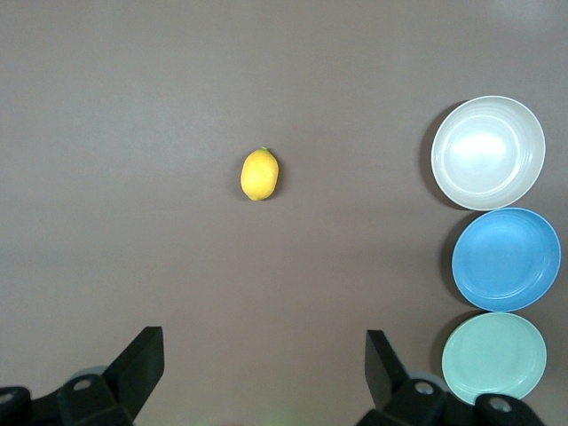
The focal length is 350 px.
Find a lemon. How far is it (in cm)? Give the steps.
Location: (259, 177)
Opposite edges: (254, 200), (265, 147)
Size in the image = √((265 − 254)² + (200 − 147)²) = 54 px
Real size ≈ 9.3 cm
Distance from the camera = focal length × real size ÷ size in the image = 350 × 9.3 ÷ 54 = 60.3 cm
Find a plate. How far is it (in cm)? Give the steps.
Location: (493, 354)
Opposite edges: (442, 362), (545, 351)
Size in the image = √((545 − 442)² + (362 − 351)²) = 104 px
Real size ≈ 20.1 cm
Distance from the camera = focal length × real size ÷ size in the image = 350 × 20.1 ÷ 104 = 67.6 cm
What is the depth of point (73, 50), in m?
0.598
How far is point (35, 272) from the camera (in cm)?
66.3
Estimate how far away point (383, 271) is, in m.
0.656
